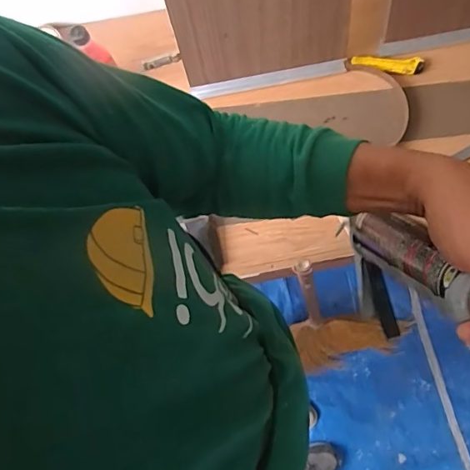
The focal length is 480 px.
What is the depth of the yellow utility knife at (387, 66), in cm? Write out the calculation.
Edge pixels: (349, 62), (425, 64)
True size across the line of sight: about 15.7 cm
Apparent size = sqrt((425 - 349)^2 + (64 - 62)^2) = 76 px
Depth = focal length * true size / apparent size = 480 * 15.7 / 76 = 99.2 cm
